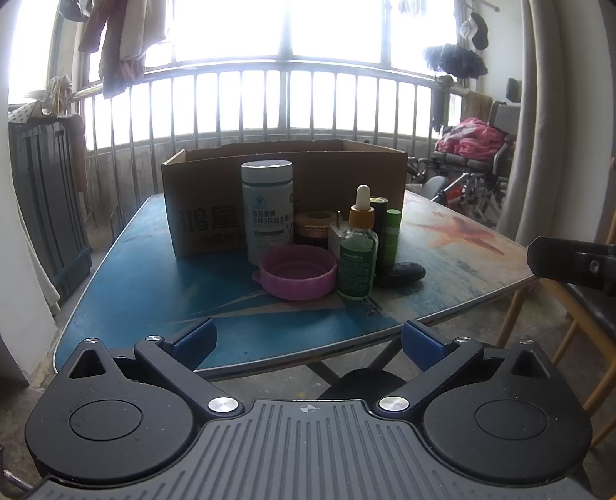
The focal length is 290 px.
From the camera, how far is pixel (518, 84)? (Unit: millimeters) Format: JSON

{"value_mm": 1208}

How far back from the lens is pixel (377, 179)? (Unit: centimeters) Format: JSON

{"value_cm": 36.0}

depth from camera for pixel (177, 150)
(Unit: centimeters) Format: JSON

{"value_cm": 159.5}

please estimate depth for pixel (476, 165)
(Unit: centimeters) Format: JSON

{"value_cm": 111.8}

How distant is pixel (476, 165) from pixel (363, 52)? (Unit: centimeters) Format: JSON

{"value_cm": 116.7}

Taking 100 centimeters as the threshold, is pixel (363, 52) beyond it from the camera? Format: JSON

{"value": true}

